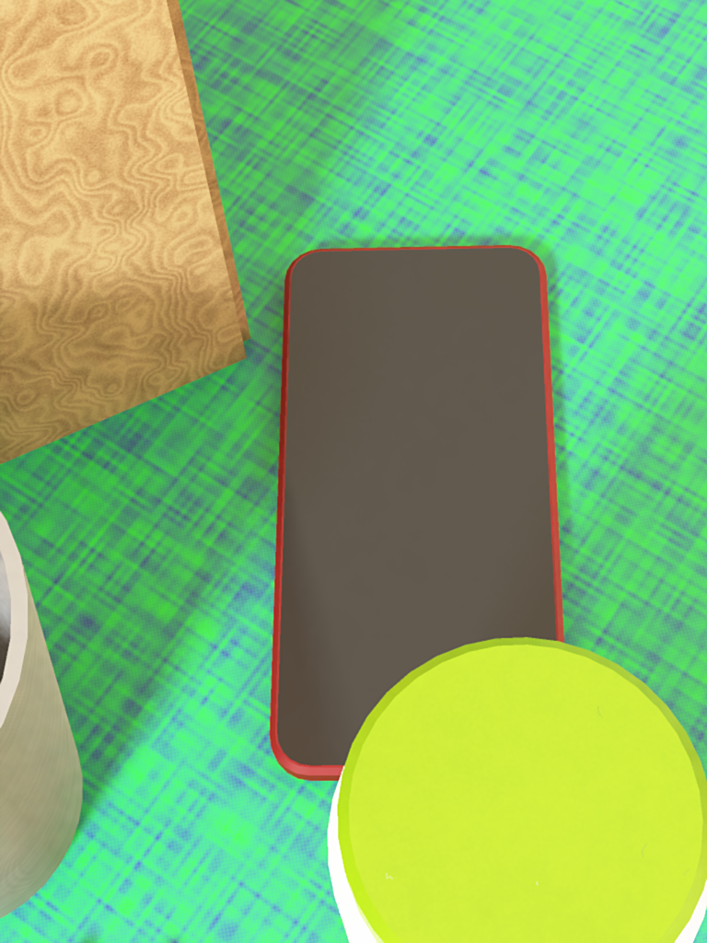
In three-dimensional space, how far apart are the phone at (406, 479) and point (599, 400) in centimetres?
about 5.8 cm

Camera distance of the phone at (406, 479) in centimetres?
about 41.2 cm

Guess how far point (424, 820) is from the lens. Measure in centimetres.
about 25.7 cm

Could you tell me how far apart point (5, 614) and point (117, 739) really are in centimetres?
about 6.3 cm

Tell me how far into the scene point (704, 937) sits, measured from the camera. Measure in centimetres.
about 36.8 cm

